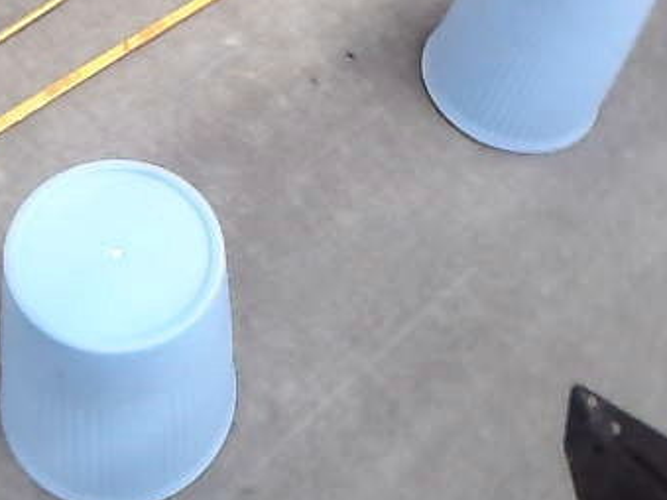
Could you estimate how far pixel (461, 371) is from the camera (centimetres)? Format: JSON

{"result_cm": 35.2}

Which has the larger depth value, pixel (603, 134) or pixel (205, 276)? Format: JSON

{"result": "pixel (603, 134)"}

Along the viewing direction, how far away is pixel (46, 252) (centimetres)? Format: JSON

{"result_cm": 22.4}

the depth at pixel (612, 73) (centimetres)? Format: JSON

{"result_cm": 38.9}

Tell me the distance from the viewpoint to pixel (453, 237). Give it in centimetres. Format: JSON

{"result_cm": 38.0}

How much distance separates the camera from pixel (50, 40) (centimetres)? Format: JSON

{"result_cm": 39.1}

